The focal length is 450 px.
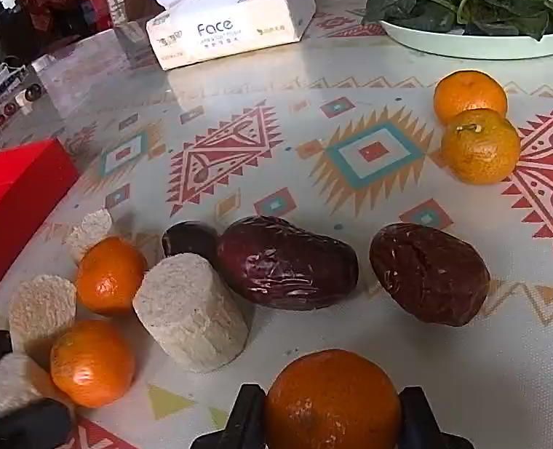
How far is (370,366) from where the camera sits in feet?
0.344

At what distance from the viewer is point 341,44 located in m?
0.339

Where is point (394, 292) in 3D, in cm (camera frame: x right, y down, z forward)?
(3.8, 2.2, 13.8)

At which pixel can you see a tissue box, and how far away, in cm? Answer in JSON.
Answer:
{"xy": [233, 20], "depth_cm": 35.8}

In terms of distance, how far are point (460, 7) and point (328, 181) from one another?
0.168 metres

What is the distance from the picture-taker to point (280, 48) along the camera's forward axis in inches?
14.54

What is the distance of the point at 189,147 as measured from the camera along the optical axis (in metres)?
0.281

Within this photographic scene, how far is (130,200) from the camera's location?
0.257 meters

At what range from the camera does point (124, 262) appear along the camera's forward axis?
17.5cm

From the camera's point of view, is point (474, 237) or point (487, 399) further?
point (474, 237)

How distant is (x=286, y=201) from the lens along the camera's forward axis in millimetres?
209

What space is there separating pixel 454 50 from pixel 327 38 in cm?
12.4

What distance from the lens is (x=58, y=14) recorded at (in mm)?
3120

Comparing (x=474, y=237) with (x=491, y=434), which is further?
(x=474, y=237)

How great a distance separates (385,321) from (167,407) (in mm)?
83

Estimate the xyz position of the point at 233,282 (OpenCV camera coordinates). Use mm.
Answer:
(-15, 20, 154)

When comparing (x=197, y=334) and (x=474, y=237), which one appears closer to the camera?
(x=197, y=334)

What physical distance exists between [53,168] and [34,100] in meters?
0.381

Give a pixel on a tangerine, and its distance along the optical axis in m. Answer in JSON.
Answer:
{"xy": [332, 416], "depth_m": 0.095}
